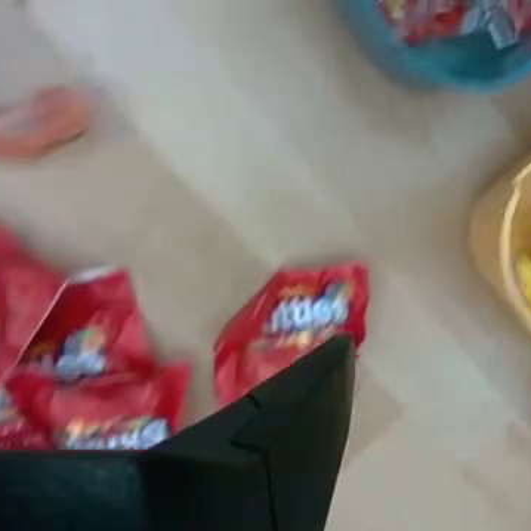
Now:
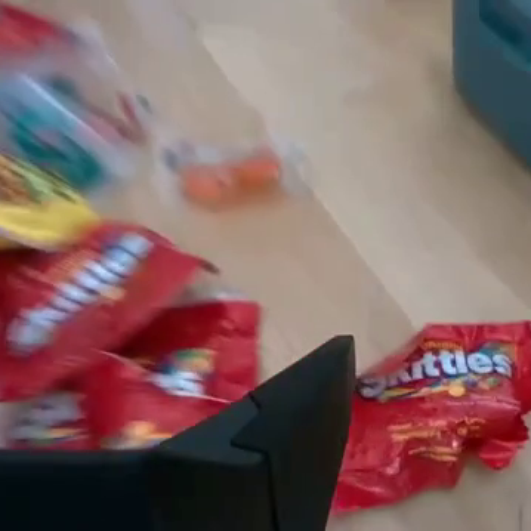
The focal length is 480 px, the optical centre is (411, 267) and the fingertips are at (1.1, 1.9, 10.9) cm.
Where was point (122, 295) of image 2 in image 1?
out of view
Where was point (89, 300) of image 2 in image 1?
out of view
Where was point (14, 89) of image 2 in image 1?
out of view
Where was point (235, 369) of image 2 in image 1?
[127, 332]
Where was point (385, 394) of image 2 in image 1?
[251, 344]
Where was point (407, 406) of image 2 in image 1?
[270, 353]
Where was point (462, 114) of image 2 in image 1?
out of view
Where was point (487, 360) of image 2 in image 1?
[328, 306]
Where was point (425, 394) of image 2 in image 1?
[281, 345]
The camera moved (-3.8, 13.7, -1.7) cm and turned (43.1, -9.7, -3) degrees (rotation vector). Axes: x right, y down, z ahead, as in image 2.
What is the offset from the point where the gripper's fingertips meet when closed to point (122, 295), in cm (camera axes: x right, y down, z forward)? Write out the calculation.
Same point in image 1: out of view, so can't triangulate
Depth by eye ≈ 17.1 cm
Right of the camera = (x - centre x) * depth / focal length = (122 - 411) * 17.1 / 480 = -10.3 cm
Down from the camera = (y - centre y) * depth / focal length = (295 - 267) * 17.1 / 480 = 1.0 cm
Offset = (right, down, depth) - fingertips = (-10.3, 1.0, 17.1) - (1.1, 1.9, 10.9) = (-11.4, -0.9, 6.2) cm
Would the fingertips close on that exact spot? no
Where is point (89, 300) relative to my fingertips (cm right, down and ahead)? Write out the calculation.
Same point in image 1: out of view, so can't triangulate
Depth by eye ≈ 17.1 cm
Right of the camera = (x - centre x) * depth / focal length = (89 - 411) * 17.1 / 480 = -11.5 cm
Down from the camera = (y - centre y) * depth / focal length = (300 - 267) * 17.1 / 480 = 1.2 cm
Offset = (right, down, depth) - fingertips = (-11.5, 1.2, 17.1) - (1.1, 1.9, 10.9) = (-12.6, -0.7, 6.2) cm
Would the fingertips close on that exact spot? no
